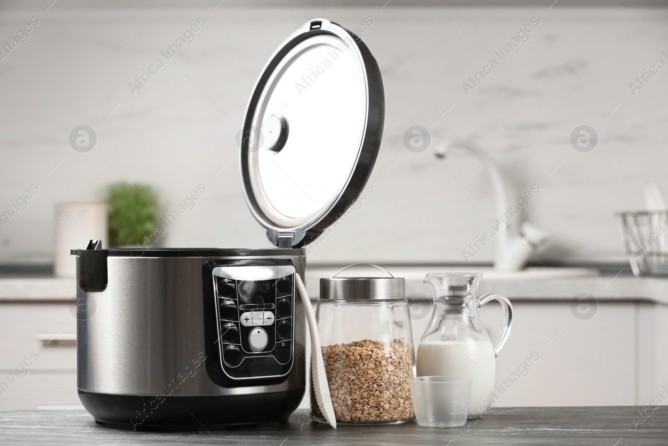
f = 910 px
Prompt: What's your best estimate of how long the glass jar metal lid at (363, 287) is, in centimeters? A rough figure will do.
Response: 9 centimeters

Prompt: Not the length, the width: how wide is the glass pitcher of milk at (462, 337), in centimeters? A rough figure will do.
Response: 10 centimeters

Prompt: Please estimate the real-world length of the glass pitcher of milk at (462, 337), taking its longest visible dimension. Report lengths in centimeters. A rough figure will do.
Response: 17 centimeters

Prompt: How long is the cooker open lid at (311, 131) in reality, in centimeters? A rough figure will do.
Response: 28 centimeters

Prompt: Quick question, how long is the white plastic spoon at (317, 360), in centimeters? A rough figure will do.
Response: 17 centimeters

